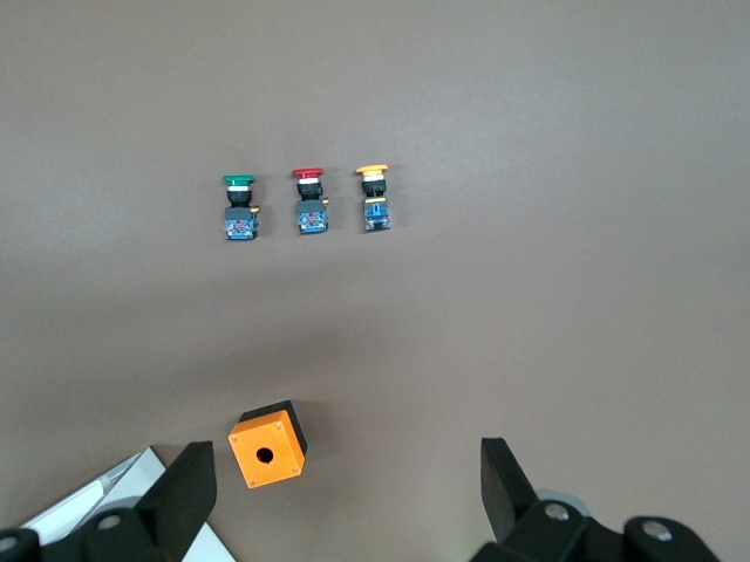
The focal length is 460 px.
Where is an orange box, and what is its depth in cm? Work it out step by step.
Pixel: (266, 439)
Endpoints: (258, 408), (278, 480)
Span in pixels = √((278 − 258)² + (480 − 408)²) = 75 px
Physical span ≈ 9.7 cm
Depth = focal length × physical span / span in pixels = 460 × 9.7 / 75 = 59.5 cm
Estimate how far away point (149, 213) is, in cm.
57.6
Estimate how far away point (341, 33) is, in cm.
53.7
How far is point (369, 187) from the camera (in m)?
0.545
